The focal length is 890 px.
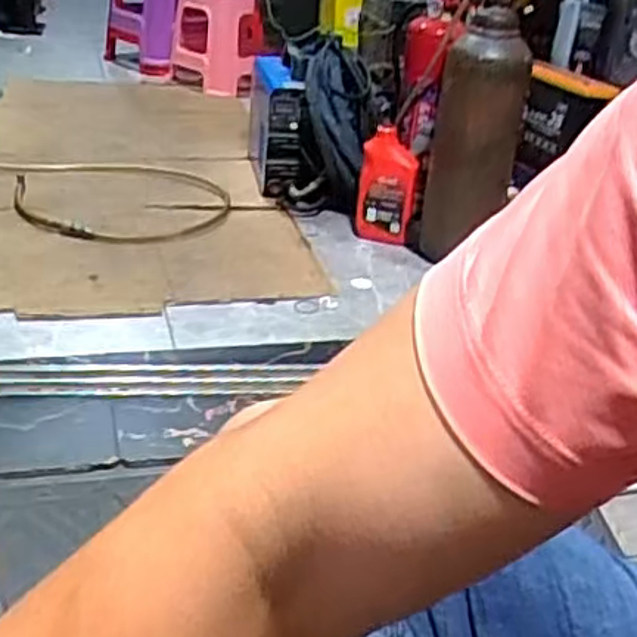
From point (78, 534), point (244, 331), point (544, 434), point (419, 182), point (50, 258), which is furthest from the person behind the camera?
point (419, 182)

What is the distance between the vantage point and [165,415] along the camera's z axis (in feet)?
3.894

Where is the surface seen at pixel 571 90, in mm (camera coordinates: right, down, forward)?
(495, -446, 1754)

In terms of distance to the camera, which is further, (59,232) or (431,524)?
(59,232)

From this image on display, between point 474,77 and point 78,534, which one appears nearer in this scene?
point 78,534

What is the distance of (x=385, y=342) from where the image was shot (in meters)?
0.306

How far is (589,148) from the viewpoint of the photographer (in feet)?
0.929

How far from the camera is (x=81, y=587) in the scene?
0.299 m

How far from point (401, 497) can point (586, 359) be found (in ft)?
0.229

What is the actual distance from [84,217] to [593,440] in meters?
1.576

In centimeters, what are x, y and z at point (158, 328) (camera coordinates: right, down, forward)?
(-25.2, 1.5, 140.3)

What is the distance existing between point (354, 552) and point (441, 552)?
0.027 metres

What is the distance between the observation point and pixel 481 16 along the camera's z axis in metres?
1.622

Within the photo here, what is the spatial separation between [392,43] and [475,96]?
25.68 inches

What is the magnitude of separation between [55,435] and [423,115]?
3.670 feet

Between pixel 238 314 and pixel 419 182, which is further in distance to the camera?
pixel 419 182

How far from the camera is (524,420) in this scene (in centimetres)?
26.8

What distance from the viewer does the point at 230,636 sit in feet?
0.988

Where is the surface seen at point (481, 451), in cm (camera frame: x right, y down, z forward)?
(4.9, 4.0, 27.2)

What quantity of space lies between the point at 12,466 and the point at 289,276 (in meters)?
0.670

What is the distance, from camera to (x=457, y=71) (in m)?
1.550

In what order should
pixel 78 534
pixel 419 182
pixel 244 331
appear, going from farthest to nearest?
pixel 419 182 > pixel 244 331 > pixel 78 534

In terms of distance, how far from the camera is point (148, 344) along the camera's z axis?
1356mm
